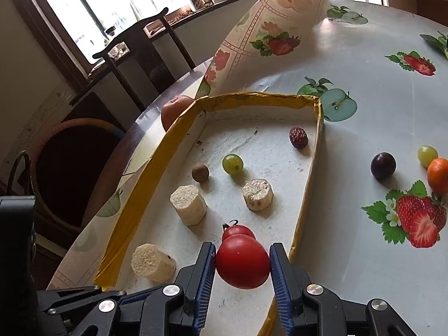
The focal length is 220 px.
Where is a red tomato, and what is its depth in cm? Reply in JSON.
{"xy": [242, 261], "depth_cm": 11.1}
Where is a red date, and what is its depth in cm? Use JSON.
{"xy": [298, 137], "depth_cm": 23.5}
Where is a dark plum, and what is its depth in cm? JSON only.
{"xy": [383, 166], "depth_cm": 18.3}
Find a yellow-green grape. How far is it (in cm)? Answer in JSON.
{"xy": [427, 155], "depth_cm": 17.0}
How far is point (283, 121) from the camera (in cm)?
28.2
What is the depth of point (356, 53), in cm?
27.1
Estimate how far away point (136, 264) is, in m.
0.200
